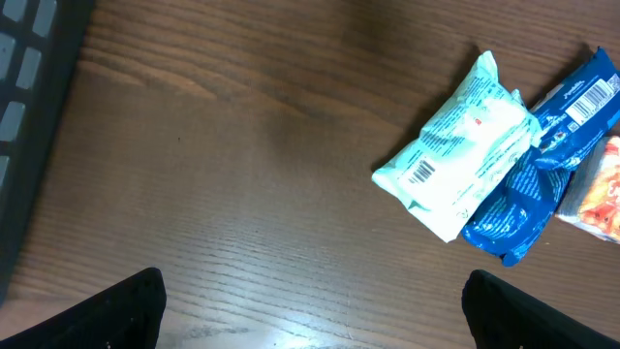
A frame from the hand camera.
For the fingertips to be even with the blue packet at (575, 112), the arm must advance one hundred sixty-six millimetres.
Along where the gripper points, the separation between its tips and the barcode at (597, 96) is one hundred seventy-one millimetres.
The in-plane displacement between the gripper axis and the blue packet at (575, 112) amounts to two hundred three millimetres to the right and ten millimetres up.
In the photo, the barcode at (597, 96) is found to the right of the gripper.
